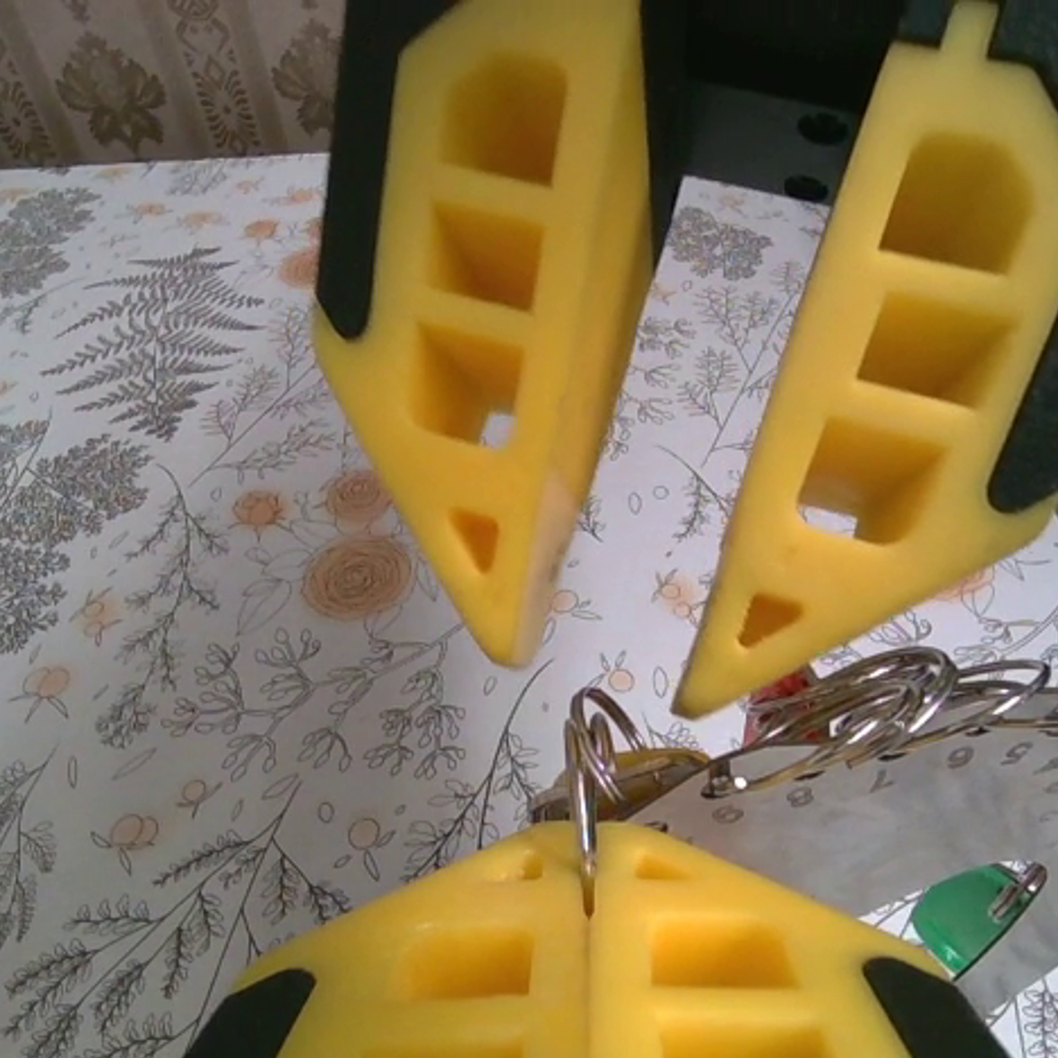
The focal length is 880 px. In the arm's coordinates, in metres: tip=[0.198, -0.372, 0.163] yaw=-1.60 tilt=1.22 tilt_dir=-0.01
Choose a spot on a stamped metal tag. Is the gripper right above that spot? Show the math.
Stamped metal tag: at (857, 803)
Going straight down, the gripper lands: below the image
Error right in the image ≈ 0.031 m
Error up in the image ≈ 0.008 m
Image right, in the arm's axes = (cos(yaw), sin(yaw)) = (cos(-1.60), sin(-1.60)) = (-0.029, -1.000)
Image up, in the arm's axes = (-sin(yaw), cos(yaw)) = (1.000, -0.029)
Move = error right × image right + error up × image up = 0.031 × (-0.029, -1.000) + 0.008 × (1.000, -0.029) = (0.007, -0.031) m
Target = tip + move = (0.198, -0.372) + (0.007, -0.031) = (0.205, -0.403) m
Length of the move = √(0.007² + (-0.031)²) = 0.032 m
Lined up (within 0.02 m)? 0.032 ≥ 0.02, so no
